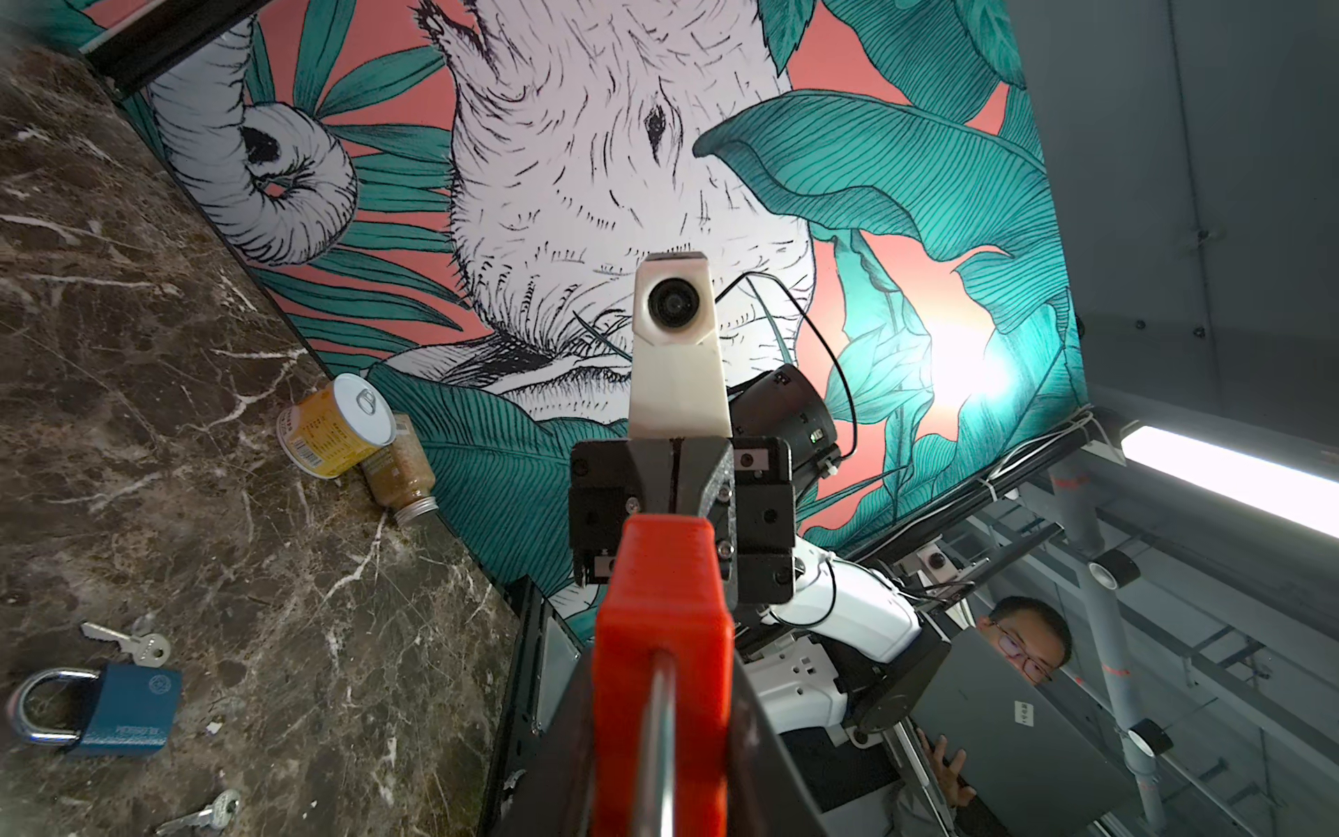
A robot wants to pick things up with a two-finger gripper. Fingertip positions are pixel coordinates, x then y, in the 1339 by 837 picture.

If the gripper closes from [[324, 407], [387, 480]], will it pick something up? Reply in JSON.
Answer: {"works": false, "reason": "finger_hits_object"}

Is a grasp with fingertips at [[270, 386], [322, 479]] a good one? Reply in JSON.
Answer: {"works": false, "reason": "misses"}

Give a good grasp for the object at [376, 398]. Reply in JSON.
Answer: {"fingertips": [[307, 386], [371, 465]]}

